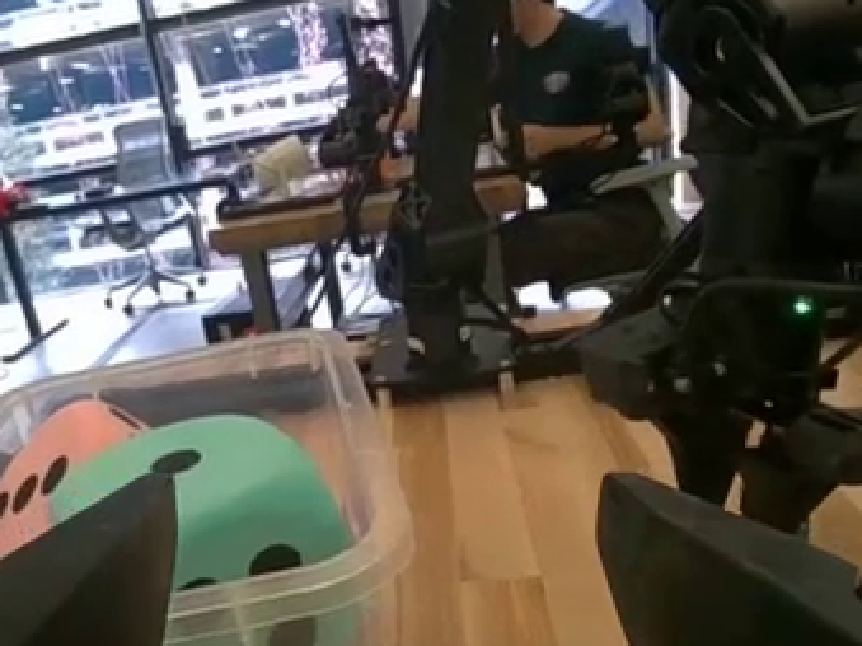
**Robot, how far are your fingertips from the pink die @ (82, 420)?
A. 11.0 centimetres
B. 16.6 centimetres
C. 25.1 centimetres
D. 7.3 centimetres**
C

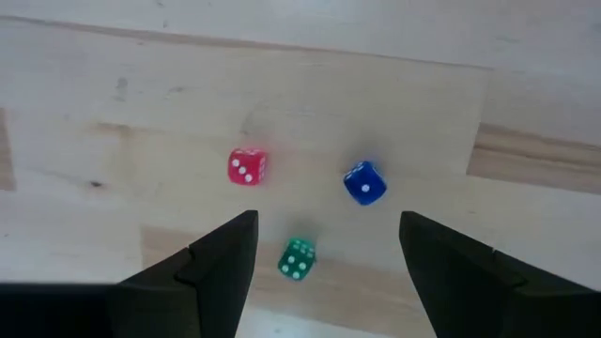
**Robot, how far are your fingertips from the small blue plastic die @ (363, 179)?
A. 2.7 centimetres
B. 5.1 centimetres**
A

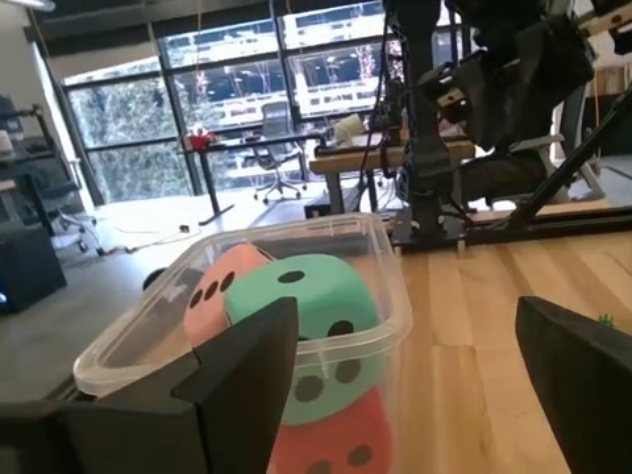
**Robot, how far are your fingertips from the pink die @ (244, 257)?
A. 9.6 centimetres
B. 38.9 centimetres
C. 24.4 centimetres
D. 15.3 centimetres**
C

